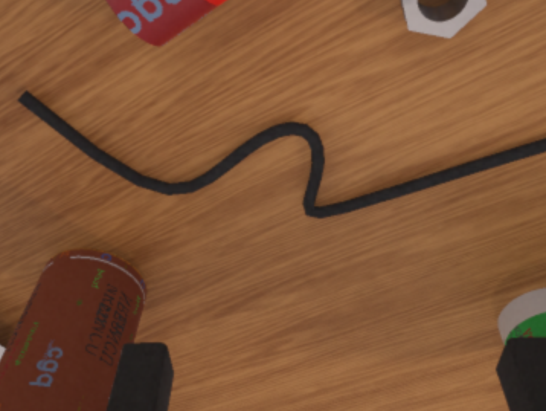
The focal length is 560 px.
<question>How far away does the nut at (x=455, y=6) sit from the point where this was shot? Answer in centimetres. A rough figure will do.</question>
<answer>19 cm</answer>
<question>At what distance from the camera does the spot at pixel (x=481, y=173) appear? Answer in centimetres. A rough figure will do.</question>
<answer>24 cm</answer>
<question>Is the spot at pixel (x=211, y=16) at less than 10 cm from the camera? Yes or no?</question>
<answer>No</answer>
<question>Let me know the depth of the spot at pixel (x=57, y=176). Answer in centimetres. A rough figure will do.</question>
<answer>25 cm</answer>
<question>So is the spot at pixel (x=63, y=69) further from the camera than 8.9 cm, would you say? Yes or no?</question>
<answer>Yes</answer>
